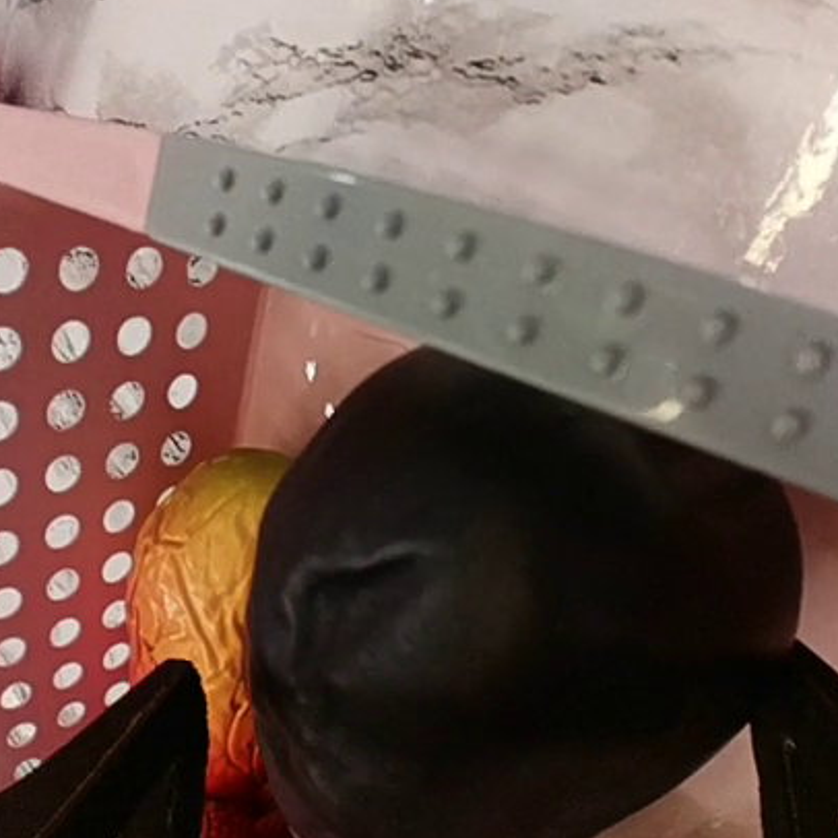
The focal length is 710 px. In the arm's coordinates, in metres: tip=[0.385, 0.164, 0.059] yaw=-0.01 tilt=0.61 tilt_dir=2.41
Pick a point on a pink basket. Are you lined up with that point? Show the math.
Pink basket: pixel (100, 362)
Going straight down, the gripper lands at: (474, 701)
Error right in the picture ≈ -0.087 m
Error up in the picture ≈ 0.046 m
Picture right, in the arm's axes = (cos(yaw), sin(yaw)) = (cos(-0.01), sin(-0.01)) = (1.000, -0.010)
Picture up, in the arm's axes = (-sin(yaw), cos(yaw)) = (0.010, 1.000)
Move = error right × picture right + error up × picture up = -0.087 × (1.000, -0.010) + 0.046 × (0.010, 1.000) = (-0.087, 0.047) m
Goal = tip + move = (0.385, 0.164) + (-0.087, 0.047) = (0.298, 0.211) m
Length of the move = √((-0.087)² + 0.047²) = 0.099 m
Lined up (within 0.02 m)? 0.099 ≥ 0.02, so no
